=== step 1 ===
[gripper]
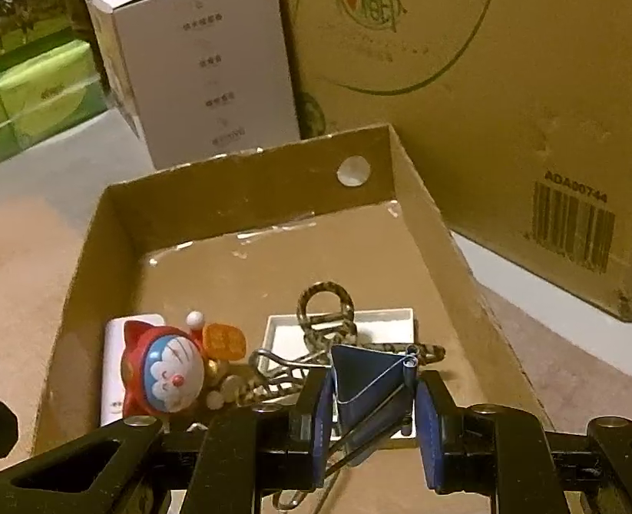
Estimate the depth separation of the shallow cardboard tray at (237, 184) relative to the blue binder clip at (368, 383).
The shallow cardboard tray at (237, 184) is 280mm farther back.
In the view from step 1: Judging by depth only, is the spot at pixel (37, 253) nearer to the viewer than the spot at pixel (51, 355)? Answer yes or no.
no
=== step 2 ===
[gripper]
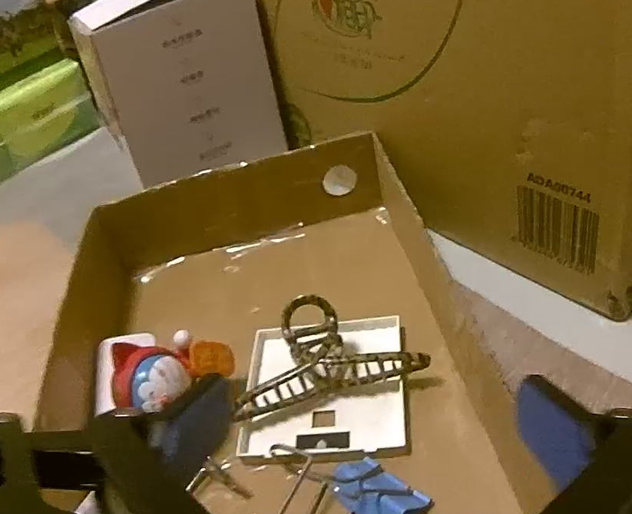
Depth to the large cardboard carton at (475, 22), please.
271mm.
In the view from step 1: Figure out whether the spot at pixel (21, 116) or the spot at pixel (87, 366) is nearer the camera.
The spot at pixel (87, 366), by the look of it.
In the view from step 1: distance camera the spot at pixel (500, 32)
277mm or so.
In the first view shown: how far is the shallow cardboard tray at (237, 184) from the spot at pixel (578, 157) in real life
About 235mm apart.
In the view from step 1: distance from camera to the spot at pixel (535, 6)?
Its depth is about 251mm.
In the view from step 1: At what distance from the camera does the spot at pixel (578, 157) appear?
277mm, roughly.
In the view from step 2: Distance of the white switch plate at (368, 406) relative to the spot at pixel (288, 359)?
Roughly 59mm.
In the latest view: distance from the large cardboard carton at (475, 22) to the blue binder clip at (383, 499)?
They're about 236mm apart.
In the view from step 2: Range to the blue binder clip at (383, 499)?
I'd estimate 237mm.
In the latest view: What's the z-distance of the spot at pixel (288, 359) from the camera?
About 330mm from the camera.
